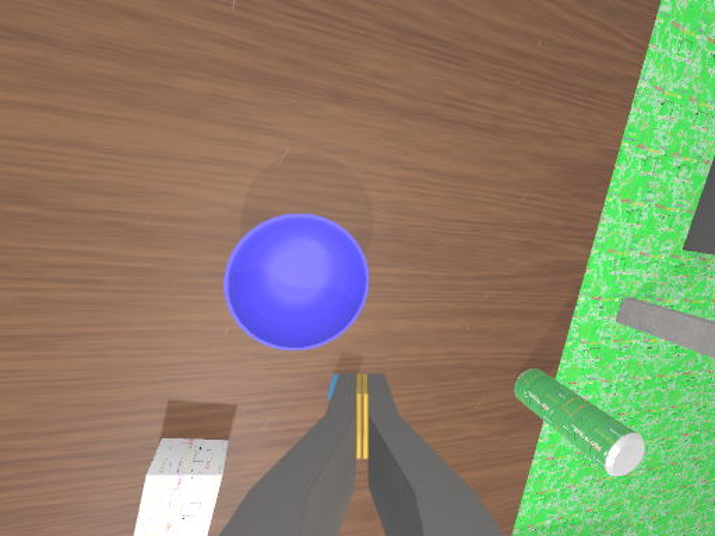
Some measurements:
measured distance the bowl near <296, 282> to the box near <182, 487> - 8.6 inches.
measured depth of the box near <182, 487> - 11.1 inches.
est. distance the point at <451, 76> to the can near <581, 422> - 16.0 inches.
